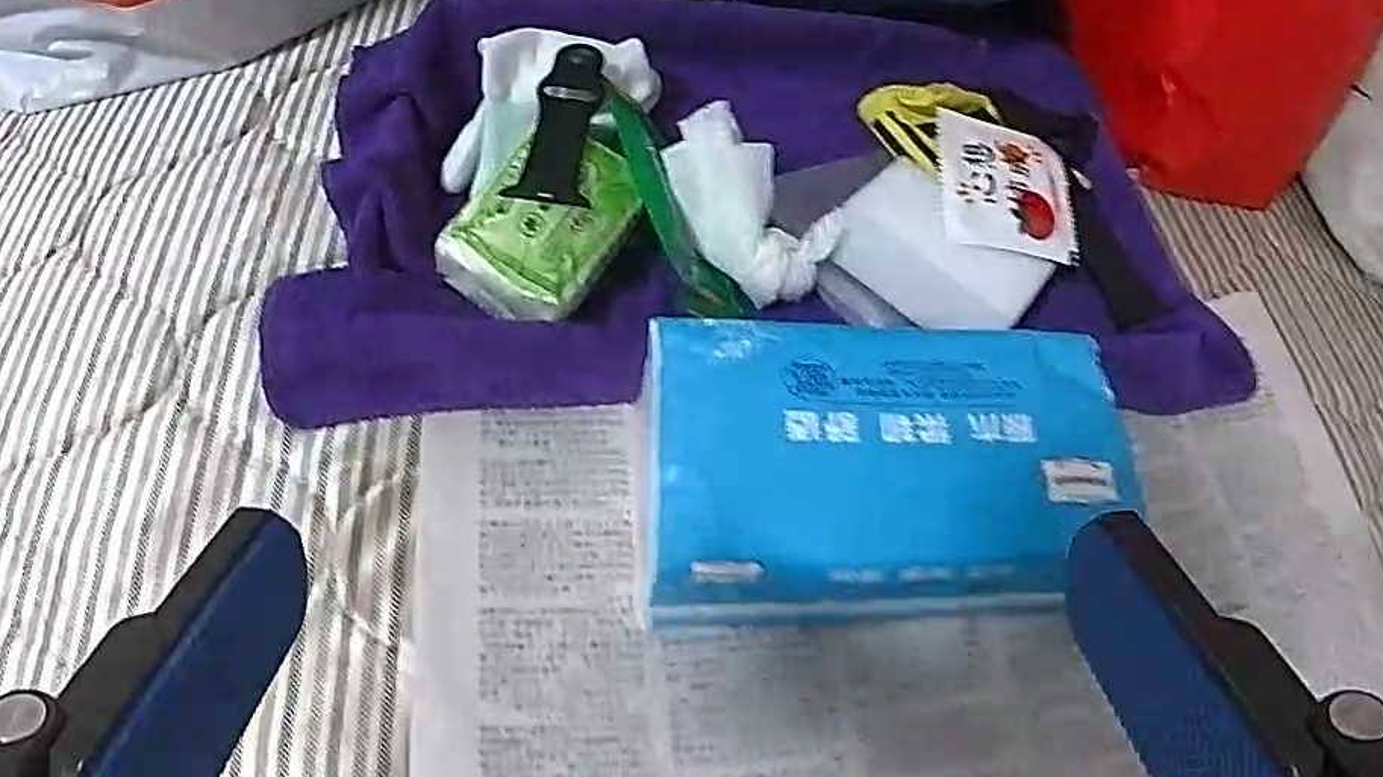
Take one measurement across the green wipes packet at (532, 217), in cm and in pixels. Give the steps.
True size: about 5.1 cm
Edge pixels: (492, 187), (601, 270)
Apparent size = sqrt((601 - 492)^2 + (270 - 187)^2) = 137 px
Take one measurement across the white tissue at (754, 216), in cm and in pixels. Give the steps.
True size: about 7.3 cm
Edge pixels: (678, 144), (815, 274)
Apparent size = sqrt((815 - 678)^2 + (274 - 144)^2) = 189 px
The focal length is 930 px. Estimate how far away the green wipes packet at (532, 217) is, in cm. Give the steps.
Distance from the camera = focal length * true size / apparent size = 930 * 5.1 / 137 = 34.6 cm
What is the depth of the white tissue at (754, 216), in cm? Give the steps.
Distance from the camera = focal length * true size / apparent size = 930 * 7.3 / 189 = 35.9 cm
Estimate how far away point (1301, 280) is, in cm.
42.3
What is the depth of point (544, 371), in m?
0.32
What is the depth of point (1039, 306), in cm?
37.5
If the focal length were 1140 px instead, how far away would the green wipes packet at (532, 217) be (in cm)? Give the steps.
Distance from the camera = focal length * true size / apparent size = 1140 * 5.1 / 137 = 42.4 cm
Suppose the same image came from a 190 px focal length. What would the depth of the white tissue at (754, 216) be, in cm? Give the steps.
Distance from the camera = focal length * true size / apparent size = 190 * 7.3 / 189 = 7.3 cm
